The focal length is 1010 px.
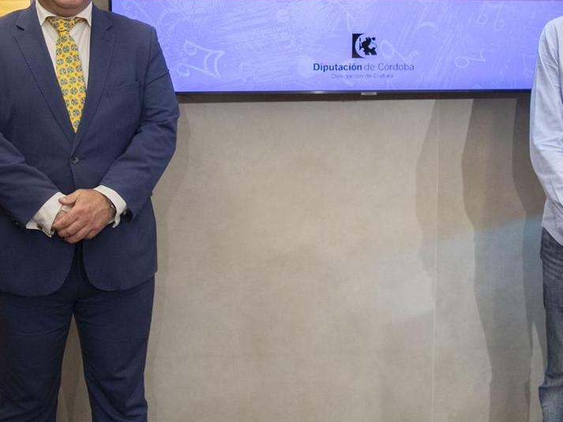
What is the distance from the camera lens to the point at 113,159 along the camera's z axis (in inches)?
112

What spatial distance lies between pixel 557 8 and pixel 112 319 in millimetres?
1747

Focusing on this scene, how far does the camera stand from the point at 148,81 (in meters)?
2.90

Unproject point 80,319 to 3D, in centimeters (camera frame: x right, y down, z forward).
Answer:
(-58, 31, 296)

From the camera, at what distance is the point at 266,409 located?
3516 mm

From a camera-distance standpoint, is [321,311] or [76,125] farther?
[321,311]

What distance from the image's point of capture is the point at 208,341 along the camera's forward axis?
3.46 m

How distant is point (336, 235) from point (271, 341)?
43 cm

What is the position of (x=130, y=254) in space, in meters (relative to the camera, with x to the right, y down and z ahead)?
(-0.43, 0.12, 2.89)

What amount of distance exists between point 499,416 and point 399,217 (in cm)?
80

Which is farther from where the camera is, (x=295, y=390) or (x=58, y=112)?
(x=295, y=390)

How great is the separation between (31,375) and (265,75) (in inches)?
45.7

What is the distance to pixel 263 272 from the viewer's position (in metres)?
3.44

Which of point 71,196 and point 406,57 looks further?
point 406,57

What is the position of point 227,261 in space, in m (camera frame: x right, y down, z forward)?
(-0.18, 0.17, 3.42)

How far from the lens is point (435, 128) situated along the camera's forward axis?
3.41 metres

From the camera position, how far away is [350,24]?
10.6 ft

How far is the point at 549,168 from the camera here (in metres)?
3.00

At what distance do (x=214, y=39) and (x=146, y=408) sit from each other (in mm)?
1165

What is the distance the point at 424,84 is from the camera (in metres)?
3.30

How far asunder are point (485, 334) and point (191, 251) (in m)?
1.06
